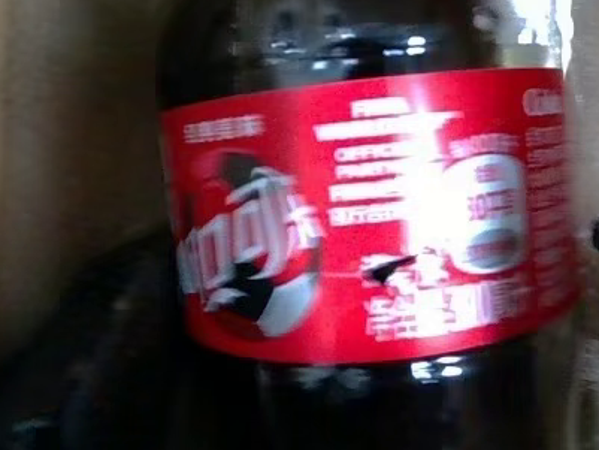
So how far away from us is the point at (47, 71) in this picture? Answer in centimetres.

8.8 cm

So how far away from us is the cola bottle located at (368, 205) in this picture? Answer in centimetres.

6.8 cm

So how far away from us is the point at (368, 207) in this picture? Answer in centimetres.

6.8 cm

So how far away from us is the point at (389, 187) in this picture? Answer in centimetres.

6.8 cm

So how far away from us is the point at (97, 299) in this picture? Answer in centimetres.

7.4 cm

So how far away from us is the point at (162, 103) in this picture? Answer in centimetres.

8.3 cm

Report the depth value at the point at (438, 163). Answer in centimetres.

6.9 cm

